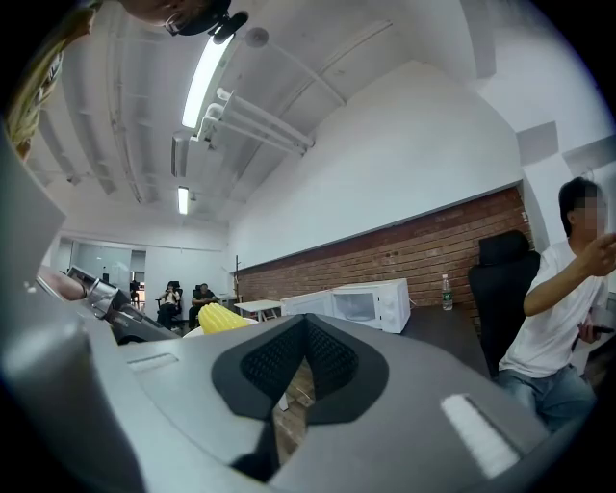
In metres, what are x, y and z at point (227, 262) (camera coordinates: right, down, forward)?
(-2.601, 0.586, 4.292)

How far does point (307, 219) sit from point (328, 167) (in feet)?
2.110

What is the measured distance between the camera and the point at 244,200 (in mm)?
3432

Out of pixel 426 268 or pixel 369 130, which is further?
pixel 369 130

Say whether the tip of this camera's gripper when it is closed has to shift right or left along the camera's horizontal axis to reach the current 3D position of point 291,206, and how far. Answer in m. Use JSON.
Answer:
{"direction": "left", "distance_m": 0.238}

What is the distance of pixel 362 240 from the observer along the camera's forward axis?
131.5 cm

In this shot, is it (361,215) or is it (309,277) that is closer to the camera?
(361,215)

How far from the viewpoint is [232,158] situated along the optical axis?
2214 mm

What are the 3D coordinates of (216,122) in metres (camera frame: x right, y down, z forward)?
(-1.015, -1.330, 1.153)

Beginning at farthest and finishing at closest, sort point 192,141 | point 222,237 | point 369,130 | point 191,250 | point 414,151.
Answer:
point 222,237
point 191,250
point 192,141
point 369,130
point 414,151

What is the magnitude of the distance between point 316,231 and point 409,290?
3.471ft

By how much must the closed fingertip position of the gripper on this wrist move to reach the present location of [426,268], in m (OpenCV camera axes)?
(0.879, 0.125, 0.791)

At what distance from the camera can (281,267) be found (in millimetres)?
2262

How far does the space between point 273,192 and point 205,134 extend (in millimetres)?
1345

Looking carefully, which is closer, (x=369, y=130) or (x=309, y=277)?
(x=369, y=130)

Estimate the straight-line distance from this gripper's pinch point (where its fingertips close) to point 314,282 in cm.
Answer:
168.3

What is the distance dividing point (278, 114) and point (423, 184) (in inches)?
74.08

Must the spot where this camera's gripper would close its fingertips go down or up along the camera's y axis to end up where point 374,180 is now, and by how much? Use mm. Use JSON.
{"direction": "up", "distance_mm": 594}

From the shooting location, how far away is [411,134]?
86.9cm

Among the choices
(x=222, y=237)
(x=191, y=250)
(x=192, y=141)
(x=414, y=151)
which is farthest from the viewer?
(x=222, y=237)

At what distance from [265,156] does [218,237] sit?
3.337 meters

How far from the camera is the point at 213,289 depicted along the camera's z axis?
12.587 ft

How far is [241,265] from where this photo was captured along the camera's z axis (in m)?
3.349

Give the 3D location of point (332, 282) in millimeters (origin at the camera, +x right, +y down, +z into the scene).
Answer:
(256, 417, 1534)

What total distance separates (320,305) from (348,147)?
58.88 inches

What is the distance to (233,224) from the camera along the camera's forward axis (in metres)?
4.096

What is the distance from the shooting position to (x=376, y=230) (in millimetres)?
1212
